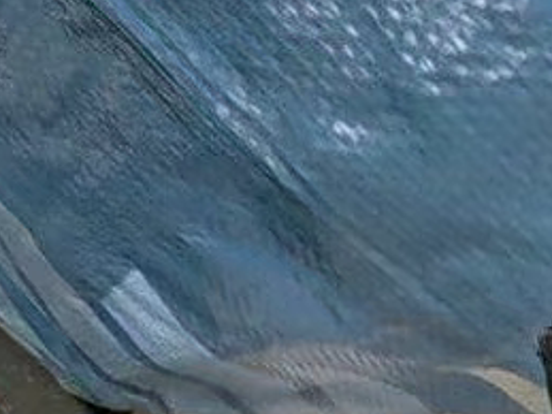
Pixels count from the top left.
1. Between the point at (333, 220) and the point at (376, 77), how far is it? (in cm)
3.3
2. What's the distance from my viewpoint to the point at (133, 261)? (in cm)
22.3
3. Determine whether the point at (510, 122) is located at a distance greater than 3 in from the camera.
Yes.
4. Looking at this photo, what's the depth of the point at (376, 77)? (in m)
0.143
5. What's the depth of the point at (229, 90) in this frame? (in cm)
15.8
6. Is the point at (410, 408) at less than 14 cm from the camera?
No.
